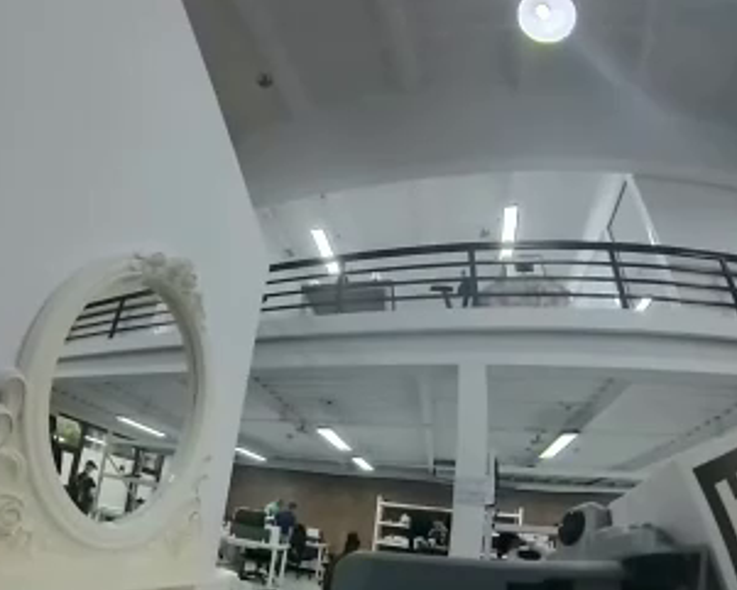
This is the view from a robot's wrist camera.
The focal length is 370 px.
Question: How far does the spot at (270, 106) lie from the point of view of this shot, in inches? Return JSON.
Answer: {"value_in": 178.7}

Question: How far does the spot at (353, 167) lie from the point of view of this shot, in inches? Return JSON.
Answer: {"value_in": 195.4}

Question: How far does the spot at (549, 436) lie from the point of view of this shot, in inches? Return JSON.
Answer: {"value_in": 166.8}

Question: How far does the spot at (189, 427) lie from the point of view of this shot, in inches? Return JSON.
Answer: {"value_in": 34.3}

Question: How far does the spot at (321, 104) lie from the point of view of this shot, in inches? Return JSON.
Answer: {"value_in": 177.7}

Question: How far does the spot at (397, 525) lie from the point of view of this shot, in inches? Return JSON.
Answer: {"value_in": 203.8}

